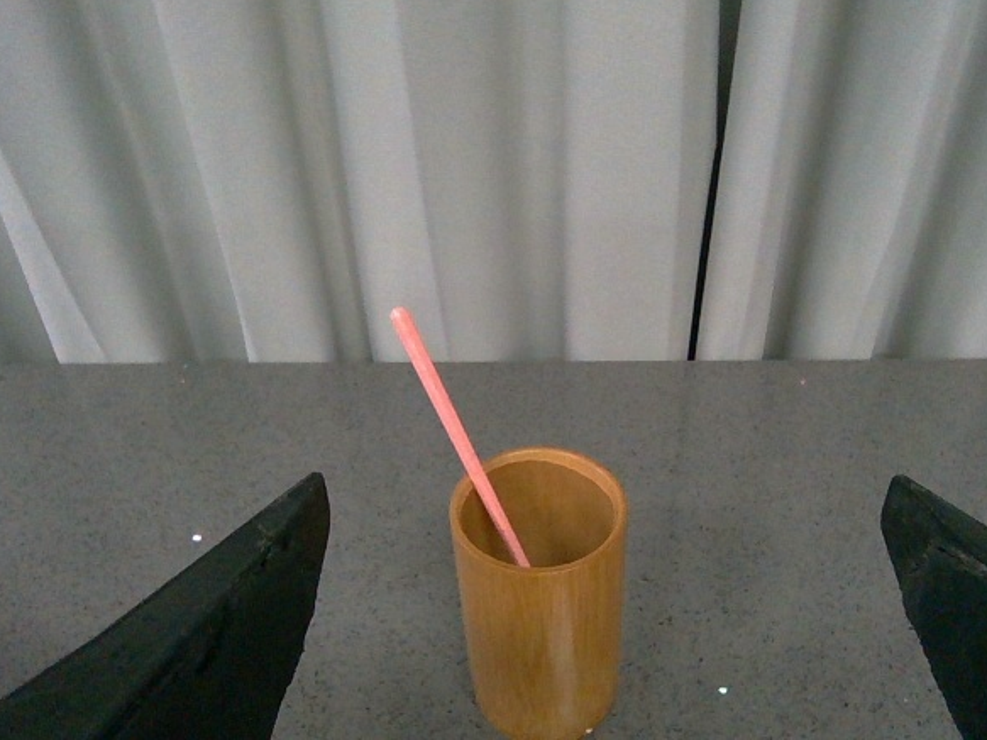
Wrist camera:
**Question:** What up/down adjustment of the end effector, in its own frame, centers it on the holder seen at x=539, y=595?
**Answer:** 16.5 centimetres down.

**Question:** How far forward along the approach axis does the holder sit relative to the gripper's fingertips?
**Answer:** 11.7 centimetres.

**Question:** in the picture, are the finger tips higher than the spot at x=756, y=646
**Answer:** Yes.

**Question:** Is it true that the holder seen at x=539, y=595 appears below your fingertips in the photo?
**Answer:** Yes.

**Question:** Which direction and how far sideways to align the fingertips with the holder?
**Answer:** 0.8 centimetres left.

